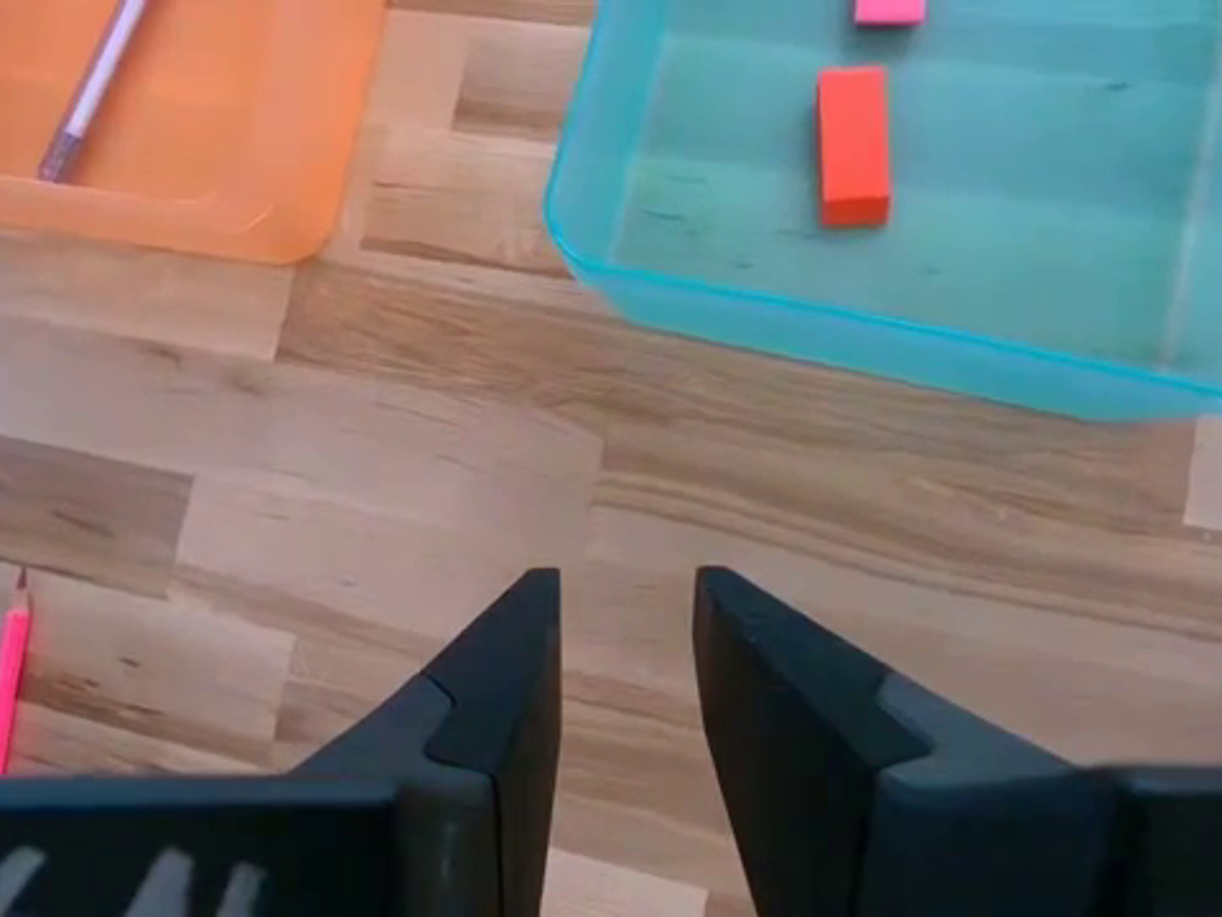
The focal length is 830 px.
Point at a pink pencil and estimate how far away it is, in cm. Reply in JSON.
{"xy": [19, 620], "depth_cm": 28.5}
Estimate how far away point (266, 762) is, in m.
0.27
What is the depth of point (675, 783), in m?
0.25
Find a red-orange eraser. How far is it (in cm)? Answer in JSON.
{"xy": [856, 174], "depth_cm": 25.4}
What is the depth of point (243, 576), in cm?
27.7
